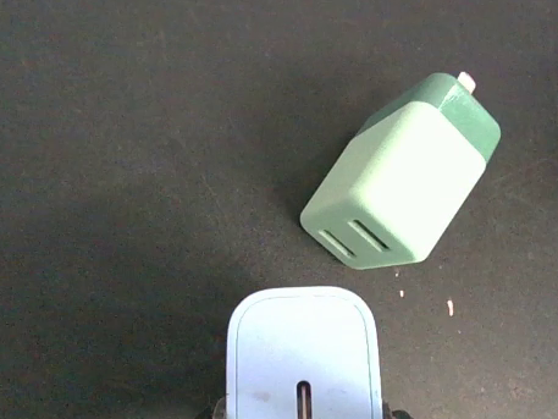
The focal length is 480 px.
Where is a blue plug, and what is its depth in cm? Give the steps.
Pixel: (305, 406)
Edge pixels: (227, 414), (381, 409)
Size in the image = √((381 - 227)² + (414 - 409)²) = 154 px
Real size ≈ 2.8 cm
Distance = focal length · real size / size in the image = 480 · 2.8 / 154 = 8.7 cm
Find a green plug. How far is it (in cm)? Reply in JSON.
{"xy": [401, 175], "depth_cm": 11.4}
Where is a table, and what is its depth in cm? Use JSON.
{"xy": [84, 144], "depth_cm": 12.3}
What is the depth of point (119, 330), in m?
0.123
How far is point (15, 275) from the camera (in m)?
0.115
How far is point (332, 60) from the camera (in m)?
0.155
